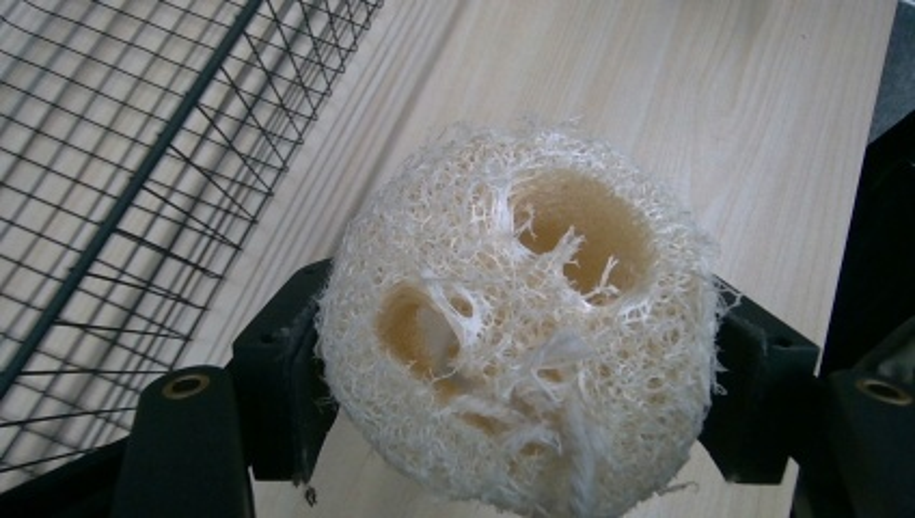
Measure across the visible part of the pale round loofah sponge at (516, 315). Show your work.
Physical span ≈ 5.7 cm
Edges: (335, 267), (712, 368)
Apparent span = √((712 − 335)² + (368 − 267)²) = 390 px
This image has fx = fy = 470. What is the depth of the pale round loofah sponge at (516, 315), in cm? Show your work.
Depth = focal length × physical span / apparent span = 470 × 5.7 / 390 = 6.9 cm
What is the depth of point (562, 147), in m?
0.07
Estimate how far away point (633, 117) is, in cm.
22.1
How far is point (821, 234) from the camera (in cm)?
21.3
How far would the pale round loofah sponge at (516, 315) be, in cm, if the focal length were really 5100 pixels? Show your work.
Depth = focal length × physical span / apparent span = 5100 × 5.7 / 390 = 74.5 cm
